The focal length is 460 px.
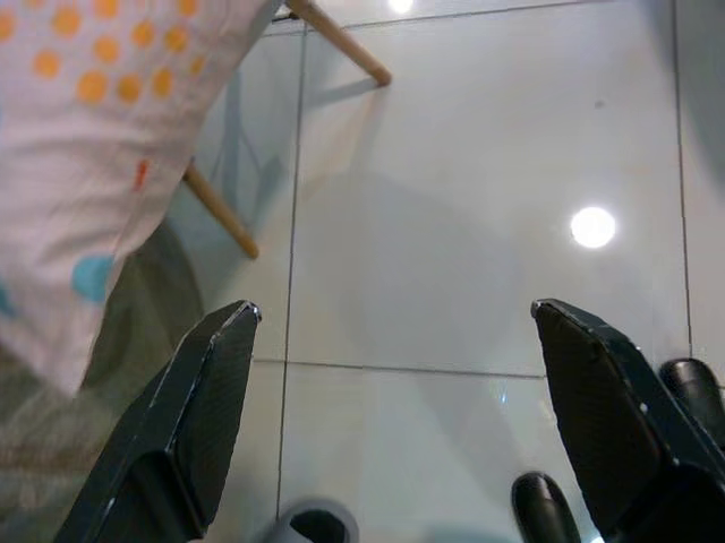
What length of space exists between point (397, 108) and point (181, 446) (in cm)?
78.9

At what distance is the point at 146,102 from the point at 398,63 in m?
0.574

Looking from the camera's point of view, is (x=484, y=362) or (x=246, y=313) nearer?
(x=246, y=313)

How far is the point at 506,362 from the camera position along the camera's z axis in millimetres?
697

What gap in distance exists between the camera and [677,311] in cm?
65.0

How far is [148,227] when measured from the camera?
0.358m

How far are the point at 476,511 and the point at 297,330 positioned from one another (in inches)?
15.38

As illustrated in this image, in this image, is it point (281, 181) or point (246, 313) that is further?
point (281, 181)

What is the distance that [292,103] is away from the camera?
846 millimetres

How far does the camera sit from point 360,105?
2.669ft

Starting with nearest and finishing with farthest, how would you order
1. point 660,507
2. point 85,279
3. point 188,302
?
point 660,507 → point 85,279 → point 188,302

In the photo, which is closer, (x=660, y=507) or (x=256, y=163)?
(x=660, y=507)

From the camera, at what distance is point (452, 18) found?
31.10 inches

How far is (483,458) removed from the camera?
0.683 m

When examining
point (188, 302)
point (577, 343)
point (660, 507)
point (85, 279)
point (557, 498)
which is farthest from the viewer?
point (188, 302)

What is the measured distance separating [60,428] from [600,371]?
1.836ft

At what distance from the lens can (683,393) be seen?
0.623m

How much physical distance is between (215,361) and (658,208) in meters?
0.751

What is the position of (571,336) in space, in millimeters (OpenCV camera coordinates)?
(41, 14, 94)

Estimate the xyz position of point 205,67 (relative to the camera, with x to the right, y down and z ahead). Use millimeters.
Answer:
(-124, -154, 358)

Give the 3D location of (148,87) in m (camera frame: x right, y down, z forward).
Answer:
(-0.150, -0.124, 0.320)

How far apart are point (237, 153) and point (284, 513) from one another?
0.628 metres

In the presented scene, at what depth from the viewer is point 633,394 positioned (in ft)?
0.240
